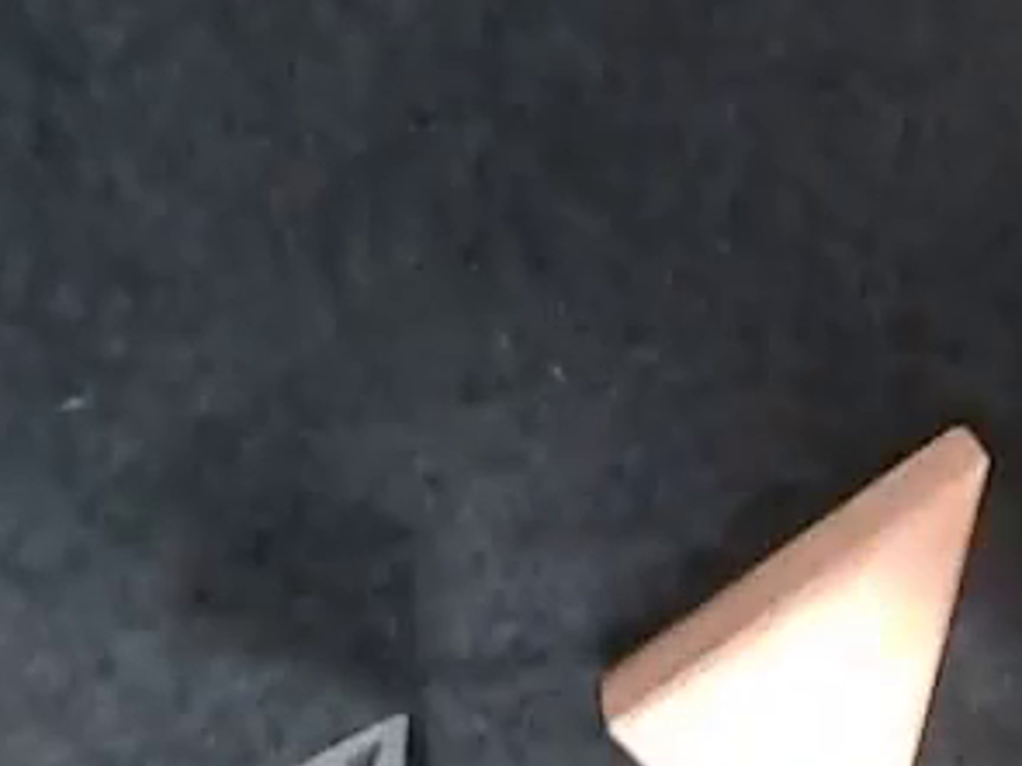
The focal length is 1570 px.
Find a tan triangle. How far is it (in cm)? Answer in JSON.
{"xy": [774, 705], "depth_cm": 12.3}
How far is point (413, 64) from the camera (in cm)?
10.8
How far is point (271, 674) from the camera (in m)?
0.13
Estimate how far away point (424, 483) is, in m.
0.12
